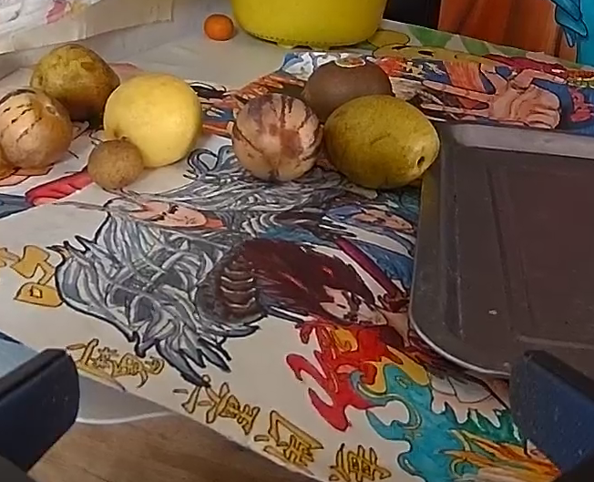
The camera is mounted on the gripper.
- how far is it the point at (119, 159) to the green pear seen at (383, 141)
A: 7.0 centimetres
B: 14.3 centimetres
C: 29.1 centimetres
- B: 14.3 centimetres
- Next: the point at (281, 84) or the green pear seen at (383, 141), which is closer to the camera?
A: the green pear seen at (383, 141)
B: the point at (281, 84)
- A: the green pear seen at (383, 141)
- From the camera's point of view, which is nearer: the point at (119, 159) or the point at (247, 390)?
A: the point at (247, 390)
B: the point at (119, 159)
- A: the point at (247, 390)
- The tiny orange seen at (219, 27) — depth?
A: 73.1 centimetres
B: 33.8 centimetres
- A: 73.1 centimetres
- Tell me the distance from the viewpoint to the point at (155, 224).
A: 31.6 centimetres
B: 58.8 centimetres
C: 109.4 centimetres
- A: 31.6 centimetres
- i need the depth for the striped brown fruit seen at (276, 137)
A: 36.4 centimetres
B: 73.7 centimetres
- A: 36.4 centimetres
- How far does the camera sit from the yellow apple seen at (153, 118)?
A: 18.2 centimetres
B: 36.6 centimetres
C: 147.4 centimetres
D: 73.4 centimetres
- B: 36.6 centimetres
